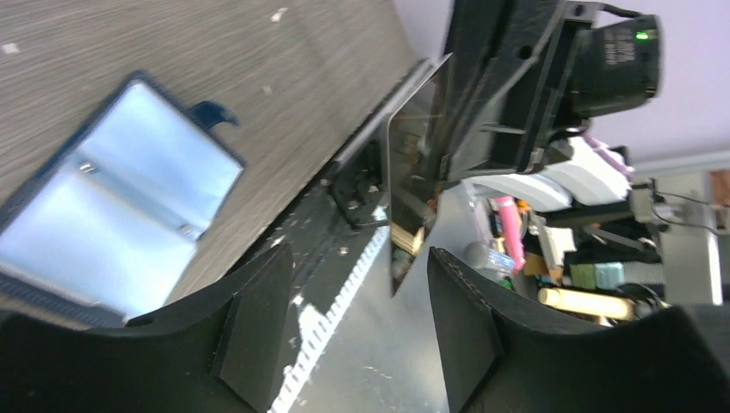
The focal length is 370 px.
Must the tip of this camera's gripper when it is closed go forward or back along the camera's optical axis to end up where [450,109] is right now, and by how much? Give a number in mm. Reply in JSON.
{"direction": "forward", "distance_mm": 21}

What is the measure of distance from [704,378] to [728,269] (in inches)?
59.63

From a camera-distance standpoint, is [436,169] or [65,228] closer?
[436,169]

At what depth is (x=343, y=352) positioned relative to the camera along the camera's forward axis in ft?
1.312

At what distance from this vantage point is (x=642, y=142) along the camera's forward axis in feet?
2.033

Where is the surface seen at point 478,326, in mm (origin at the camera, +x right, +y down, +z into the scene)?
(25, 27, 83)

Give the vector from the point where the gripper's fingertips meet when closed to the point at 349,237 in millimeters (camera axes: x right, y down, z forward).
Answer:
(-15, 15, 278)

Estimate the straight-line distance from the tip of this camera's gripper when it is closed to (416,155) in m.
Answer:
0.048

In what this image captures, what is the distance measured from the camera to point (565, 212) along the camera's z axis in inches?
20.17

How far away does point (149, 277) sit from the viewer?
242 millimetres

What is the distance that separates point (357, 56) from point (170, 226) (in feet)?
1.126

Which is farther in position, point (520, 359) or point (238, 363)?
point (238, 363)

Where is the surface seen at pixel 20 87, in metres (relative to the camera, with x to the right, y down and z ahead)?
(-0.194, -0.068, 0.208)

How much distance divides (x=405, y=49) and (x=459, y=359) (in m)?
0.601

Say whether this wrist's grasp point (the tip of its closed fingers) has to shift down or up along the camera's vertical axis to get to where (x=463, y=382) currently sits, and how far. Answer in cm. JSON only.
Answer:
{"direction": "down", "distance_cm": 2.6}

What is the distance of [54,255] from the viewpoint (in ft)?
0.669

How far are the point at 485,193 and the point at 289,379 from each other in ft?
1.941

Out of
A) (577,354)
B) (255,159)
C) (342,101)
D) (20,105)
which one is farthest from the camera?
(342,101)

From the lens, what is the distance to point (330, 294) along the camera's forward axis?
0.391 meters

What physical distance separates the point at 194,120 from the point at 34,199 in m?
0.115

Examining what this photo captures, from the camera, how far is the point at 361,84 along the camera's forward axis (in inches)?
19.42

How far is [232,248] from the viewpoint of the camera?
0.307 metres

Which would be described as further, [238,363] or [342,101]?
[342,101]

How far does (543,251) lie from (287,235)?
1239 mm

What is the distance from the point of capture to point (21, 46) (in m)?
0.210

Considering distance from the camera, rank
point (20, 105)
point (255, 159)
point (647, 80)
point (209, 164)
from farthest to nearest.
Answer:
point (255, 159), point (209, 164), point (647, 80), point (20, 105)

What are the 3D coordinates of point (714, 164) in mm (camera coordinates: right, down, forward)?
(549, -67, 579)
